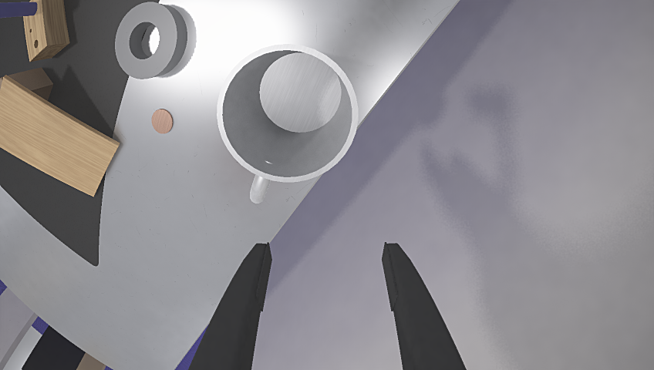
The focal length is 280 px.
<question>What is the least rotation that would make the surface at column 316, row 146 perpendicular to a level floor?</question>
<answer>0°</answer>
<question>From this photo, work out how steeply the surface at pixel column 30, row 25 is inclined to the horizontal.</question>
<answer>1°</answer>
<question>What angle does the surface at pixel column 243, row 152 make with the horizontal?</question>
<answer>90°</answer>
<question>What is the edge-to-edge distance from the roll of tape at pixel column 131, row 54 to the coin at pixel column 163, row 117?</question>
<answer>3.0 cm</answer>
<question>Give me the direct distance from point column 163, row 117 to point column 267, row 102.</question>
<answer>10.0 cm</answer>
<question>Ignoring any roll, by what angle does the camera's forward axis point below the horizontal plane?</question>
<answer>64°</answer>
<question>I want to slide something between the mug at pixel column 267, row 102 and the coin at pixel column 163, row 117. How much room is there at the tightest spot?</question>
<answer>8.3 cm</answer>
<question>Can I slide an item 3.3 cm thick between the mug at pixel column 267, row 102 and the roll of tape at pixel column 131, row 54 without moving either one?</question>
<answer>yes</answer>
